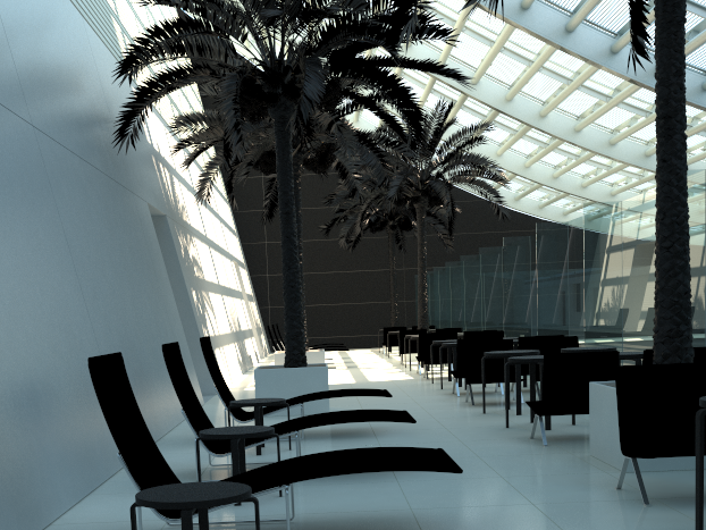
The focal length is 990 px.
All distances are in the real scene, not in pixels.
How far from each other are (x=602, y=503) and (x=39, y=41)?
308 inches

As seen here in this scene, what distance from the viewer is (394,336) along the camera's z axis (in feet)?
103

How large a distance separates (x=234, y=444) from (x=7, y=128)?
3.57 meters

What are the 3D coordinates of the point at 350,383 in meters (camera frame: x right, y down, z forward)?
(-0.05, 2.30, 19.29)

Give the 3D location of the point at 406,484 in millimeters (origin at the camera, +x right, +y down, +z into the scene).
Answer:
(422, 1684, 7521)

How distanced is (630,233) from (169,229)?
8191 millimetres

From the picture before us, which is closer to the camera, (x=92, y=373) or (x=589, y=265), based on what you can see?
(x=92, y=373)

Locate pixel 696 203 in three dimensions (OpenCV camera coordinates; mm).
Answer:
(3547, -599, 10668)

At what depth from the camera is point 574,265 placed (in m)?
15.9

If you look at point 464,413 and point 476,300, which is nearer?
point 464,413

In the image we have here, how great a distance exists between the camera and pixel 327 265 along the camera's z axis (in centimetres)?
3861

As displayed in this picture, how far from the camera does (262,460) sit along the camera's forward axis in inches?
359

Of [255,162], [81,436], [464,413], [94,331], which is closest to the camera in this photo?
[81,436]

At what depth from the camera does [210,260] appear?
78.1 feet

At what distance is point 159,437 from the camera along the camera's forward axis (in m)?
11.1

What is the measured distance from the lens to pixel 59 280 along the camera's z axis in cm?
873

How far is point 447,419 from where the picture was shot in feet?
39.5

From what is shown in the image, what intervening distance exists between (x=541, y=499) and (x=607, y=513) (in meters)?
0.61

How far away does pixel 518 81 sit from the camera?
81.2 ft

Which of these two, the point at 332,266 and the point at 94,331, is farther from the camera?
the point at 332,266

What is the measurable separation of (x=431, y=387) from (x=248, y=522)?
1124 cm

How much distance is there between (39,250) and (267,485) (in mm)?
3878

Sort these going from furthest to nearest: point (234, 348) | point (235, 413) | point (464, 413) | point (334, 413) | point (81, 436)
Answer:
point (234, 348) > point (464, 413) > point (235, 413) > point (334, 413) > point (81, 436)
